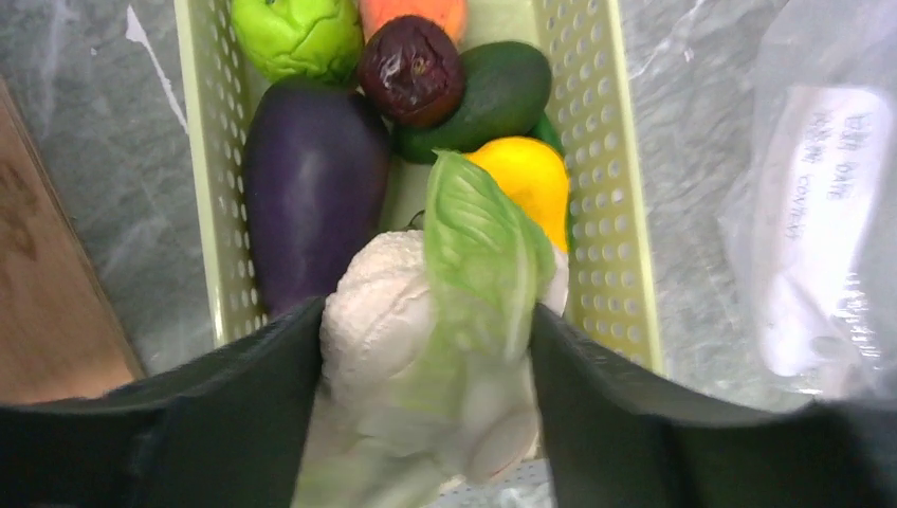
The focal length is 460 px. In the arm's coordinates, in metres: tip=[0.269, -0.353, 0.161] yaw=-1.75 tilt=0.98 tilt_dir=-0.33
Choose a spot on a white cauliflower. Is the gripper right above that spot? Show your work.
White cauliflower: pixel (390, 339)
Going straight down, the gripper lands at: (428, 310)
Error right in the picture: about -0.014 m
Error up in the picture: about -0.007 m
Picture right, in the arm's axes = (cos(yaw), sin(yaw)) = (cos(-1.75), sin(-1.75)) = (-0.178, -0.984)
Picture up, in the arm's axes = (-sin(yaw), cos(yaw)) = (0.984, -0.178)
Move = error right * picture right + error up * picture up = -0.014 * (-0.178, -0.984) + (-0.007) * (0.984, -0.178) = (-0.004, 0.015) m
Goal = tip + move = (0.269, -0.353) + (-0.004, 0.015) = (0.265, -0.338) m
Distance to move = sqrt((-0.004)^2 + 0.015^2) = 0.016 m
Lined up (within 0.02 m)? 0.016 < 0.02, so yes
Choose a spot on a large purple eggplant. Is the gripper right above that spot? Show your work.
Large purple eggplant: pixel (307, 179)
Going straight down, the gripper lands at: (428, 310)
Error right in the picture: about -0.047 m
Error up in the picture: about 0.059 m
Picture right, in the arm's axes = (cos(yaw), sin(yaw)) = (cos(-1.75), sin(-1.75)) = (-0.178, -0.984)
Picture up, in the arm's axes = (-sin(yaw), cos(yaw)) = (0.984, -0.178)
Move = error right * picture right + error up * picture up = -0.047 * (-0.178, -0.984) + 0.059 * (0.984, -0.178) = (0.066, 0.036) m
Goal = tip + move = (0.269, -0.353) + (0.066, 0.036) = (0.335, -0.317) m
Distance to move = sqrt(0.066^2 + 0.036^2) = 0.075 m
Lined up (within 0.02 m)? 0.075 >= 0.02, so no
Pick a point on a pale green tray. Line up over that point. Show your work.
Pale green tray: pixel (619, 212)
Going straight down, the gripper lands at: (428, 310)
Error right in the picture: about 0.113 m
Error up in the picture: about 0.049 m
Picture right, in the arm's axes = (cos(yaw), sin(yaw)) = (cos(-1.75), sin(-1.75)) = (-0.178, -0.984)
Picture up, in the arm's axes = (-sin(yaw), cos(yaw)) = (0.984, -0.178)
Move = error right * picture right + error up * picture up = 0.113 * (-0.178, -0.984) + 0.049 * (0.984, -0.178) = (0.028, -0.120) m
Goal = tip + move = (0.269, -0.353) + (0.028, -0.120) = (0.297, -0.473) m
Distance to move = sqrt(0.028^2 + (-0.120)^2) = 0.123 m
Lined up before the move (within 0.02 m)? 0.123 >= 0.02, so no
